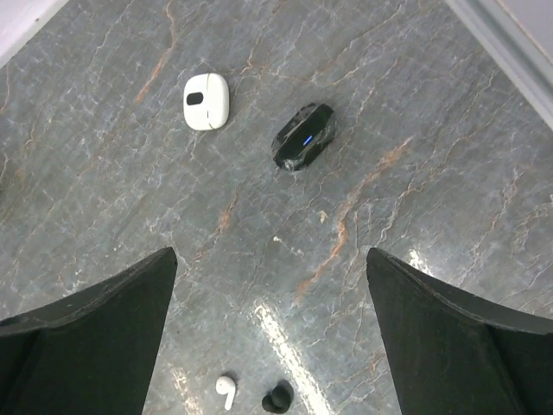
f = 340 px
- lateral correction for the earbud seen at (225, 386): left
- approach-axis distance from the jaw tips to the charging case seen at (206, 91) (centimetres): 20.8
- the charging case seen at (206, 91) lateral displacement relative to the gripper (centimetres; count right as positive): -6.1
